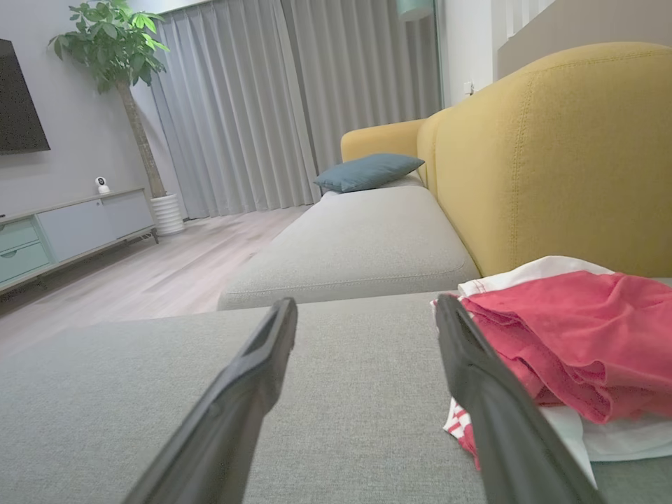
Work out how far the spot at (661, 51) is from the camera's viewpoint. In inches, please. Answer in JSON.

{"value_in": 17.7}

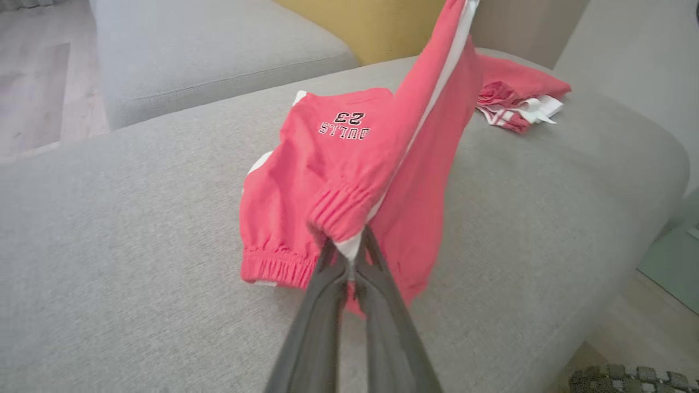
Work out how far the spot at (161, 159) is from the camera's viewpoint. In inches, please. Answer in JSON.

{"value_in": 11.3}

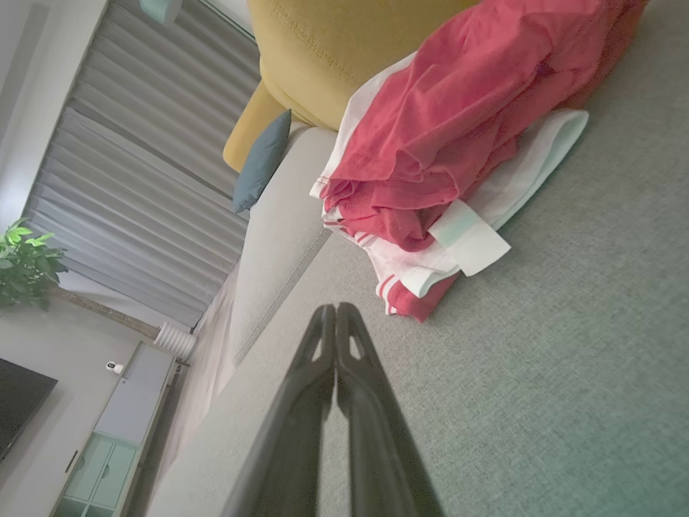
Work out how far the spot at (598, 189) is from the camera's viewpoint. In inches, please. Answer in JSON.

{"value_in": 6.6}

